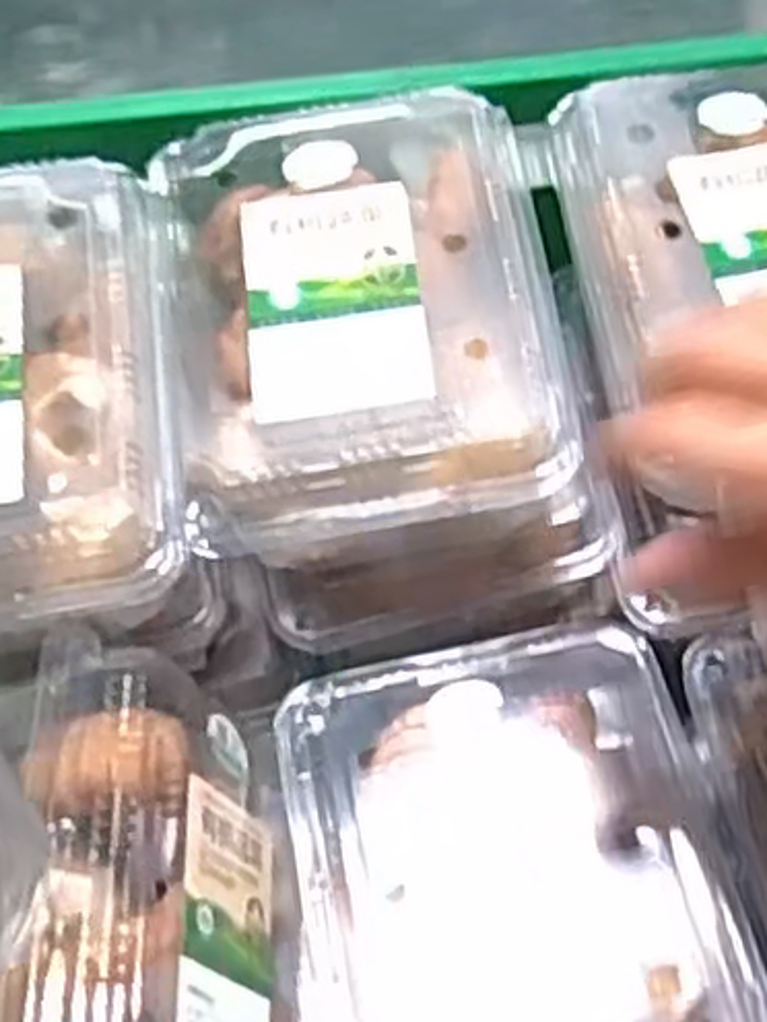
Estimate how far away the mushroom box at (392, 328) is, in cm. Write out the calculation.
Edges: (335, 103), (408, 556)
Actual span ≈ 15.9 cm
Apparent span = √((408 − 335)² + (556 − 103)²) = 459 px
Focal length ≈ 1340 px
Distance from the camera = focal length × actual span / apparent span = 1340 × 15.9 / 459 = 46.4 cm
